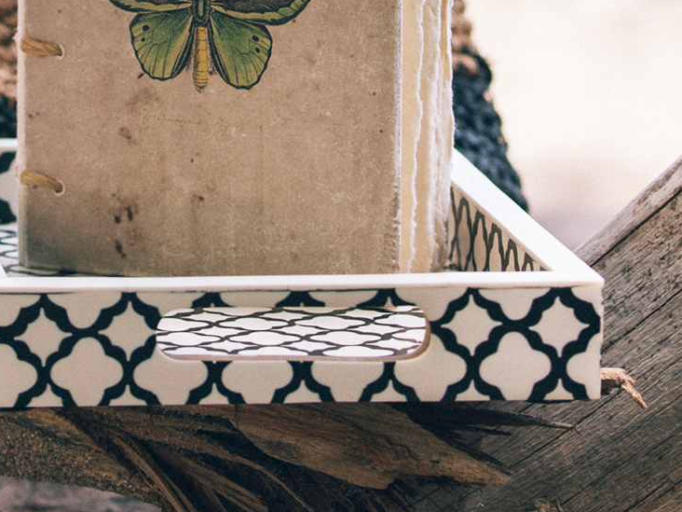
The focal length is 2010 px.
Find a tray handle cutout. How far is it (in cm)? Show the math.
Location: (294, 333)
Edge pixels: (156, 337), (428, 333)
Span in pixels = √((428 − 156)² + (337 − 333)²) = 272 px
True span ≈ 9.8 cm
Depth = focal length × true span / span in pixels = 2010 × 9.8 / 272 = 72.4 cm
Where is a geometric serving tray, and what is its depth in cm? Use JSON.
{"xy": [241, 320], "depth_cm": 74.2}
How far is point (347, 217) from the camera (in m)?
0.802
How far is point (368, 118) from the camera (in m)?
0.798
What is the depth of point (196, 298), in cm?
75.6
